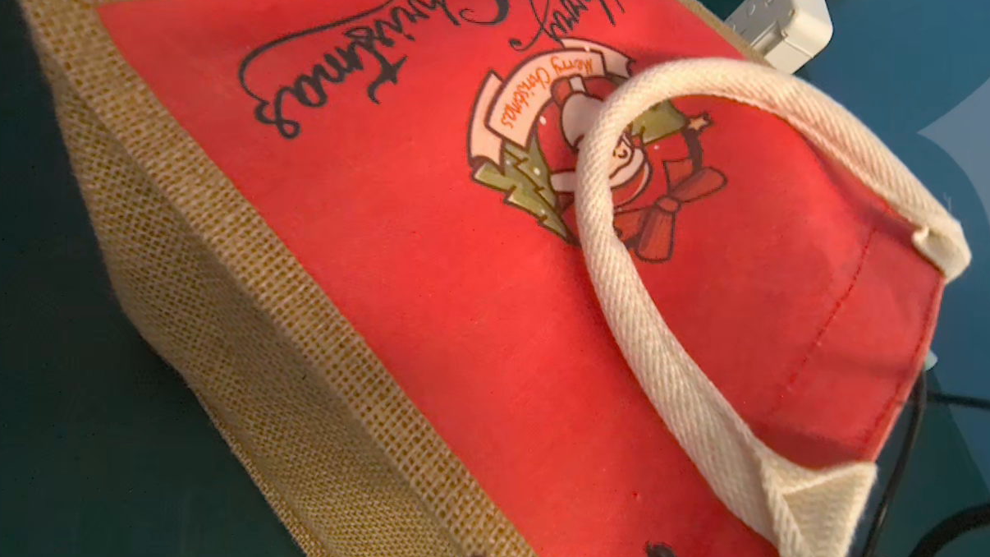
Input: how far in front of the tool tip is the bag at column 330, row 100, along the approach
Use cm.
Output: 9.0
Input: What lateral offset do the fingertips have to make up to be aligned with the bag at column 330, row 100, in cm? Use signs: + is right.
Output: -6.7
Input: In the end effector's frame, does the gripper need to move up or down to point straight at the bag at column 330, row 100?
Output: up
